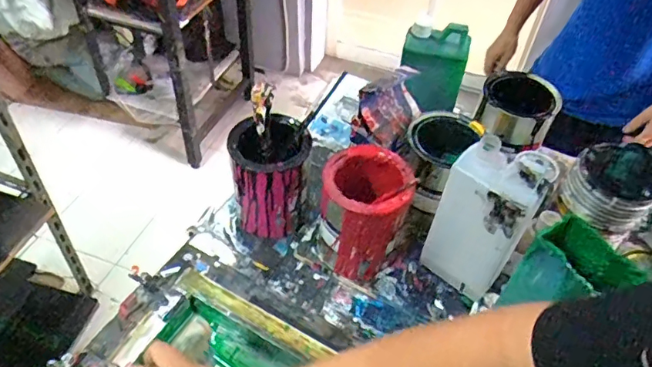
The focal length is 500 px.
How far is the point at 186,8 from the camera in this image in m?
1.587

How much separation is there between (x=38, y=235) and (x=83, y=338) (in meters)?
0.386

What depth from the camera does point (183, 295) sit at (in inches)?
23.97

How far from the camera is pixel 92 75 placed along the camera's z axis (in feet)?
6.735

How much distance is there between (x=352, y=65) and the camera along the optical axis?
254.7 cm

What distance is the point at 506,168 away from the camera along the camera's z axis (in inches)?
21.63

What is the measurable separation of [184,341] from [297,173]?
0.276 meters

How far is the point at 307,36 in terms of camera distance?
2.335m

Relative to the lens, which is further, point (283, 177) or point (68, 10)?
point (68, 10)

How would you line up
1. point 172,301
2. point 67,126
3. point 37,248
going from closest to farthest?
point 172,301
point 37,248
point 67,126

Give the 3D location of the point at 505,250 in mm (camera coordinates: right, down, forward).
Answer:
(212, 79, 592)

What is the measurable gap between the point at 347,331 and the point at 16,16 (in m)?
1.756

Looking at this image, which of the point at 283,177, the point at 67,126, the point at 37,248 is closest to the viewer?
the point at 283,177

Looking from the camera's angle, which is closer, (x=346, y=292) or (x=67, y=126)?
(x=346, y=292)

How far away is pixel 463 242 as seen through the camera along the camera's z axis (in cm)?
62.0

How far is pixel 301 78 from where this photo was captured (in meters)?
2.413

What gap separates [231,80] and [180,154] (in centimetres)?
43.1

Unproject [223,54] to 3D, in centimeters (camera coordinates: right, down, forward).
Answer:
(-40.9, -51.3, 198.8)

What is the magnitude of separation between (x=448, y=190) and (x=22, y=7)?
1.713 metres

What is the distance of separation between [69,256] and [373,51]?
5.453 ft

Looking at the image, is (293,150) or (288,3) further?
(288,3)

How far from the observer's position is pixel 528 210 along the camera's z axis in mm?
545

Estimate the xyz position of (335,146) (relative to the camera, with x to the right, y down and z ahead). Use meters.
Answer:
(0.017, -0.064, 0.861)
